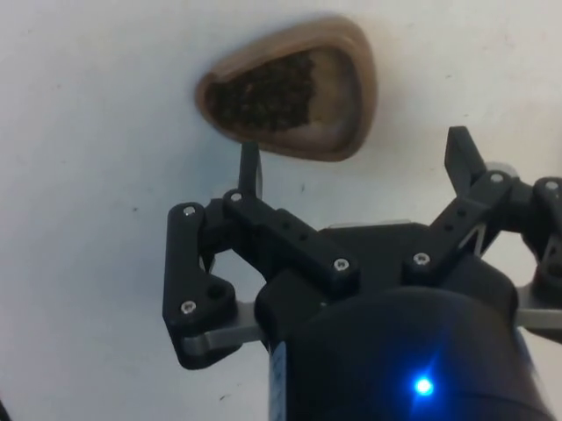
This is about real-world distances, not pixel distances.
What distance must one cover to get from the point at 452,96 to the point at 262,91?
10.2 centimetres

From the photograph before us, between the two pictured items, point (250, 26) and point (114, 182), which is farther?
point (114, 182)

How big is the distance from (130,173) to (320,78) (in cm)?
14.0

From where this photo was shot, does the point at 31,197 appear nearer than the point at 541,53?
No

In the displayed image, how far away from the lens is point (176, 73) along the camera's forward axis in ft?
0.973

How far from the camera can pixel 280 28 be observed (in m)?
0.273

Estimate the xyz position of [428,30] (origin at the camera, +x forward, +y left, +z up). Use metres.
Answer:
(0.265, -0.072, 0.094)

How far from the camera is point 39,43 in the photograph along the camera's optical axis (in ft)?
0.974

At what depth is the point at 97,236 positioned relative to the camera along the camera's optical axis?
38.4 centimetres

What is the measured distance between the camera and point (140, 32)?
28.5 cm

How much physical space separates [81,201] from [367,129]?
200 mm

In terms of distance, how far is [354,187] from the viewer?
13.01 inches

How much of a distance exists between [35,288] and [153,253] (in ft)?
0.376

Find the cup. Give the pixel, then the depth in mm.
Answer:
(290,88), 293 mm

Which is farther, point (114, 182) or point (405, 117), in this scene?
point (114, 182)

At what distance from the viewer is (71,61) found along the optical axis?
11.86 inches

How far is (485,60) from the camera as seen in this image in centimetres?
27.1

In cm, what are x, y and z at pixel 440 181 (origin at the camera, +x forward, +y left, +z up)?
(32.1, -9.4, 2.3)
